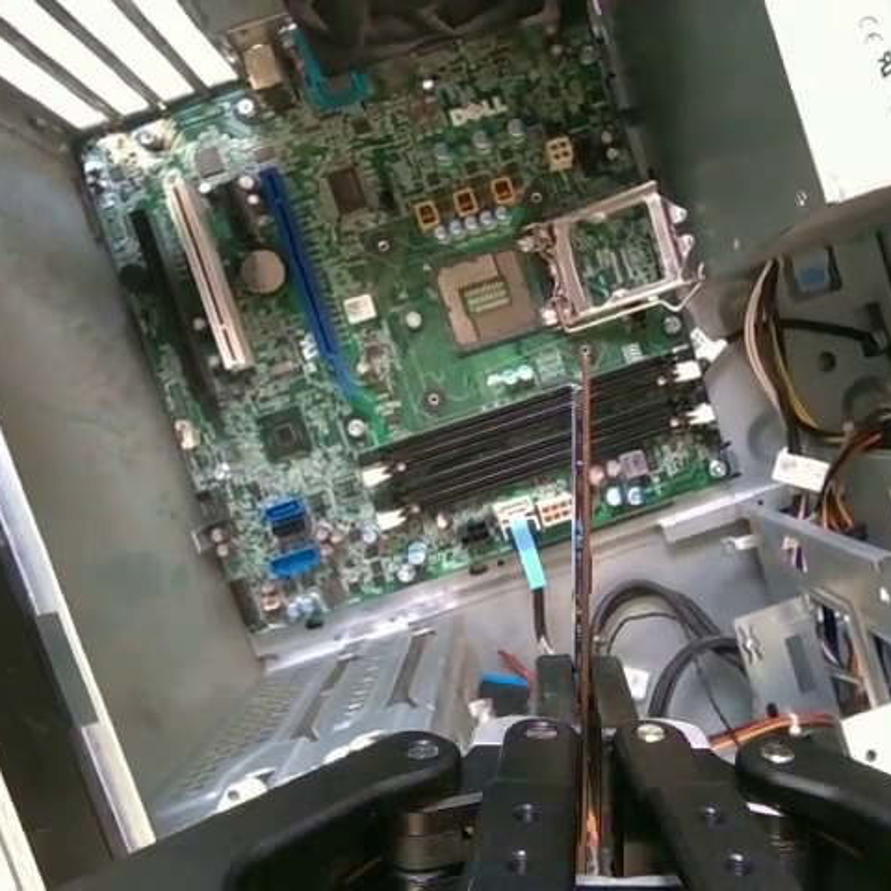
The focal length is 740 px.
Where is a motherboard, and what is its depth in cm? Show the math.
Location: (368, 273)
Edges: (155, 376), (666, 204)
Apparent size = √((666 - 155)² + (376 - 204)²) = 539 px
Real size ≈ 24.7 cm
Distance = focal length × real size / apparent size = 740 × 24.7 / 539 = 33.9 cm
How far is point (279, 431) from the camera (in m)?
0.344
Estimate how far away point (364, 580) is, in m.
0.350
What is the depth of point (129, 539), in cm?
28.3
